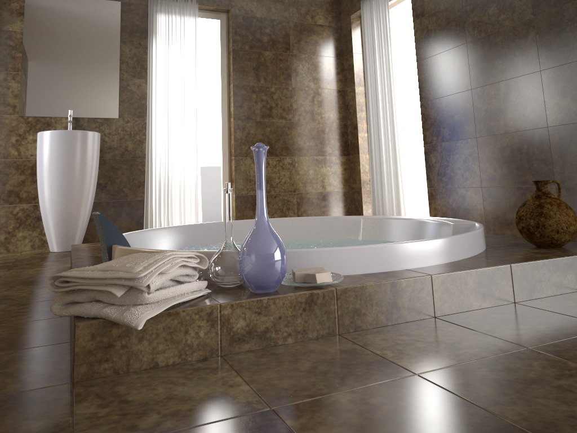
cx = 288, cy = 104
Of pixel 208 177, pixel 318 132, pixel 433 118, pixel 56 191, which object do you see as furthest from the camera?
pixel 208 177

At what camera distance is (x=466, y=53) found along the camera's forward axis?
12.0ft

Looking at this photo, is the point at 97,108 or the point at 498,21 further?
the point at 97,108

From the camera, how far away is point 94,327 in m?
1.10

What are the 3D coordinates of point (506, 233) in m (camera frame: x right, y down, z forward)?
(1.47, 0.86, 3.27)

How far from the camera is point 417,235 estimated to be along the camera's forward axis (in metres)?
2.70

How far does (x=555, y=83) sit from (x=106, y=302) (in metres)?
2.82

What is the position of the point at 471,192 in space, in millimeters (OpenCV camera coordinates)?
(1340, 645, 3568)

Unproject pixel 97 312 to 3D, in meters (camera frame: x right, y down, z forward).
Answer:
(-0.44, 0.48, 1.12)

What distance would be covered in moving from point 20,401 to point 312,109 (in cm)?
420

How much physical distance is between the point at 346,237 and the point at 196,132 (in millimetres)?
1947

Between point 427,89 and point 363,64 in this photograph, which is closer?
point 427,89

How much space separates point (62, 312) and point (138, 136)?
3.27m

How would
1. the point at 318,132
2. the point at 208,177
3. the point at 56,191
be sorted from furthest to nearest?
the point at 208,177, the point at 318,132, the point at 56,191

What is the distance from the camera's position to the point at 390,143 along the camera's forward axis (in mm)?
4428

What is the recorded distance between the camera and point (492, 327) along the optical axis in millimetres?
1345

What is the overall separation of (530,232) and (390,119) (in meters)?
2.50

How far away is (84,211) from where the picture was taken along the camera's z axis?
12.2 feet

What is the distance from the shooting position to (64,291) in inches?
45.4

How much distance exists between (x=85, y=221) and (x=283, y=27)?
8.67 feet

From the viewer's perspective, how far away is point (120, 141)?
167 inches

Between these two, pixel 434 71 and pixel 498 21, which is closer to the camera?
pixel 498 21

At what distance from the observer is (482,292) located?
1.56 m
